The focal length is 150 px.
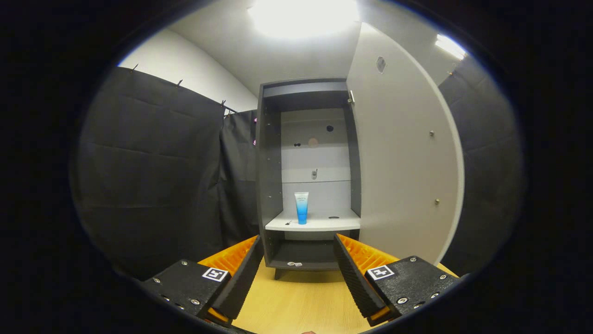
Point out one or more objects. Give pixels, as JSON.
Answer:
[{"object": "wooden table", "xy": [300, 301]}, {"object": "tall grey cabinet", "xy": [271, 176]}]

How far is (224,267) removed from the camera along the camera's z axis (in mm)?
73

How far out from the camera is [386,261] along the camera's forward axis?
7.2cm
